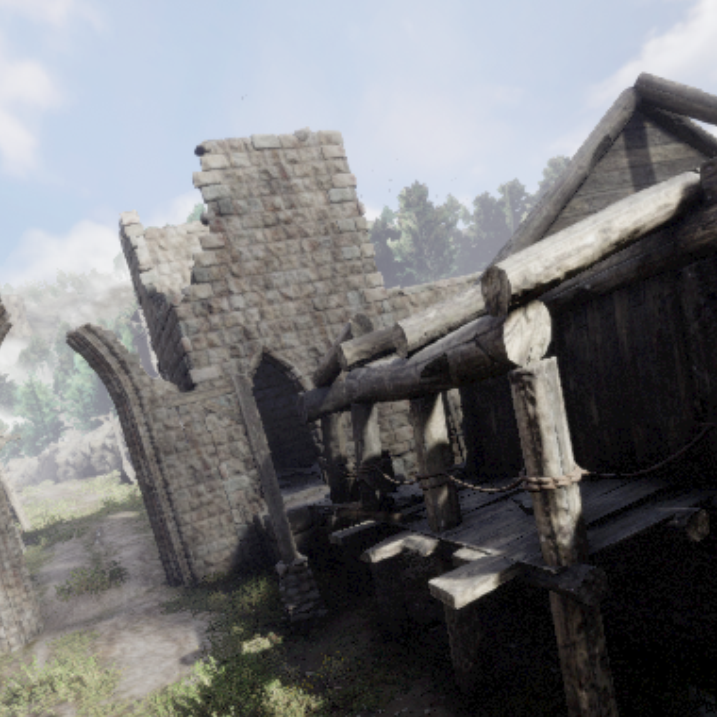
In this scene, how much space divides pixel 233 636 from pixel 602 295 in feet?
27.7

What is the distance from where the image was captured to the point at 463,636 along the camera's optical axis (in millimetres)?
7198

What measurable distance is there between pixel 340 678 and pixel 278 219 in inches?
491

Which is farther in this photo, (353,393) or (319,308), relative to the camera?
(319,308)

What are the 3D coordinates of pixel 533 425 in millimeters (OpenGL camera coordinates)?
(1516, -597, -5199)

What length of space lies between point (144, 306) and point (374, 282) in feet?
26.3

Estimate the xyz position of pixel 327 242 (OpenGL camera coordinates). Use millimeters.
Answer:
(-874, 3172, -17827)

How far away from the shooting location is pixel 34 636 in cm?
1304

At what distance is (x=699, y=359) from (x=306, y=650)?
748 centimetres

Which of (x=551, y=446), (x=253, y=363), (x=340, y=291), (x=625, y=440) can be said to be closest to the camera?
(x=551, y=446)

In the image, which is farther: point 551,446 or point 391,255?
point 391,255

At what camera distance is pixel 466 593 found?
5310 mm

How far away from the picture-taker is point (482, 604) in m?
9.61

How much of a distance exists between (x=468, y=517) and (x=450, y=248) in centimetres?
5244

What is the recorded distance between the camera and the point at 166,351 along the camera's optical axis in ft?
61.0

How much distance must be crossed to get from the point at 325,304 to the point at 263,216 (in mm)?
2882

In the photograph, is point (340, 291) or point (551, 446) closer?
point (551, 446)

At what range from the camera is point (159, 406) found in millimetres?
15146

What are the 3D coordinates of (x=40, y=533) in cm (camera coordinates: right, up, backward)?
(-1461, -806, -2694)

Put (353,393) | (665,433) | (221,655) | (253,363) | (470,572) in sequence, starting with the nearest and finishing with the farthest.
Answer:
(470,572) → (665,433) → (353,393) → (221,655) → (253,363)

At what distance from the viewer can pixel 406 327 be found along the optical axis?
24.0ft

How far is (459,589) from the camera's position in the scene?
535cm

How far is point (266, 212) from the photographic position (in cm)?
1731
